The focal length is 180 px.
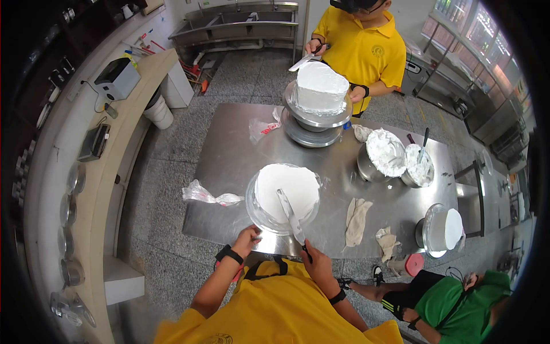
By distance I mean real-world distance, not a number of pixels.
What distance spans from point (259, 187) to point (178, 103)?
1.823 meters

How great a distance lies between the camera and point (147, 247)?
1.344 metres

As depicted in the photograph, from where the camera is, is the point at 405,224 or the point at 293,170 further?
the point at 405,224

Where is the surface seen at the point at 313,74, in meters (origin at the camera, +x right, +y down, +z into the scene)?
(0.152, -0.356, 0.566)

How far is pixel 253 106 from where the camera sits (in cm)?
95.4

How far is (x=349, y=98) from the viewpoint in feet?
2.133

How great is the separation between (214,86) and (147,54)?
3.354 ft

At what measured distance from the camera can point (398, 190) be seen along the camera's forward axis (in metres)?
0.806

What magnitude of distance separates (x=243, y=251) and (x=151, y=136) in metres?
1.948

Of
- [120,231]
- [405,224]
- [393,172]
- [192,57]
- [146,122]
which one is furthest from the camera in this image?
[192,57]

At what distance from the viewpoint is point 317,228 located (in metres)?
0.739

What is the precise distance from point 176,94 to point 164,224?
56.02 inches

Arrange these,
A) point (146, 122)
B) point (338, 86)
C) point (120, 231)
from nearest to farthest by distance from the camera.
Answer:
point (338, 86)
point (120, 231)
point (146, 122)

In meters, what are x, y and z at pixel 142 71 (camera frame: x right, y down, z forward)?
(-1.261, -0.982, 1.160)

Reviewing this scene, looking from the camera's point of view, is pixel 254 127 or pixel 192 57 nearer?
pixel 254 127

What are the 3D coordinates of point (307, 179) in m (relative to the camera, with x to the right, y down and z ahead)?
(0.122, 0.027, 0.593)

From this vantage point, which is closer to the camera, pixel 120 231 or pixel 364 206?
pixel 364 206

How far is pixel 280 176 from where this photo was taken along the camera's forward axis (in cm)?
59.4

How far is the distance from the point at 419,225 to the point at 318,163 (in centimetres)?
69.7

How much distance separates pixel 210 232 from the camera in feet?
2.427

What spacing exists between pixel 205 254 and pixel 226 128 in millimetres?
1132

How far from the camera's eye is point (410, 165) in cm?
71.5

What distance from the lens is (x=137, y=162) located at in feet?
5.416
